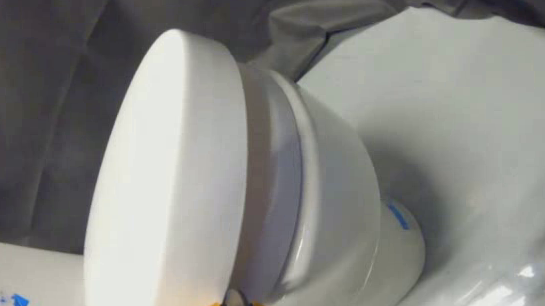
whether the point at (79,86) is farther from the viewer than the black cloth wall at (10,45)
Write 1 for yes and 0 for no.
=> 1
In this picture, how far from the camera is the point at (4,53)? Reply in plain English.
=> The camera sees the point at (4,53) at a depth of 23.4 in.
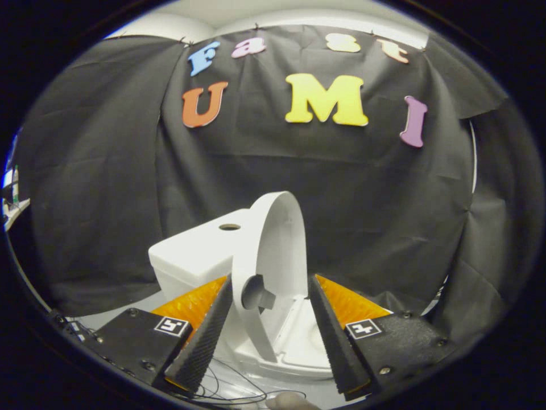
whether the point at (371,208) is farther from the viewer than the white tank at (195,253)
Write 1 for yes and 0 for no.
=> 1
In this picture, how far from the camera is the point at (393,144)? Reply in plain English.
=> The camera sees the point at (393,144) at a depth of 28.2 in.
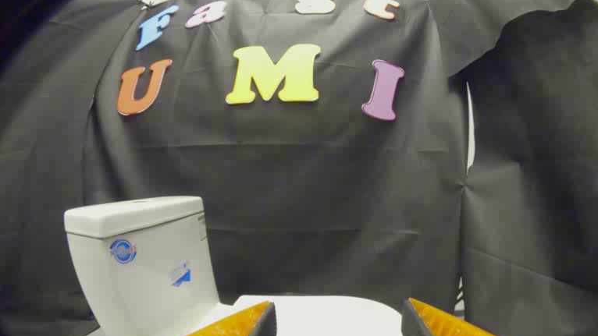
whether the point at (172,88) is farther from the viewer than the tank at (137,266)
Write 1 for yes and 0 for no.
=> 1
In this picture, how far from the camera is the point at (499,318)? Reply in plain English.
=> The camera sees the point at (499,318) at a depth of 18.3 in.
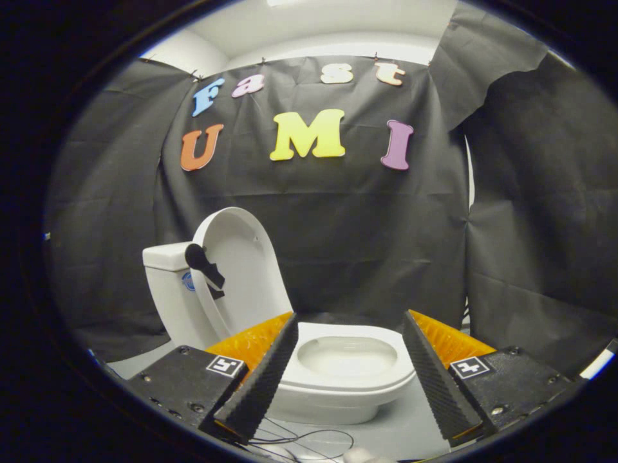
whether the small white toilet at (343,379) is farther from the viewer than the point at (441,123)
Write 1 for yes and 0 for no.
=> 0
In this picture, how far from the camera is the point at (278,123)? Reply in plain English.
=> The camera sees the point at (278,123) at a depth of 39.6 in.
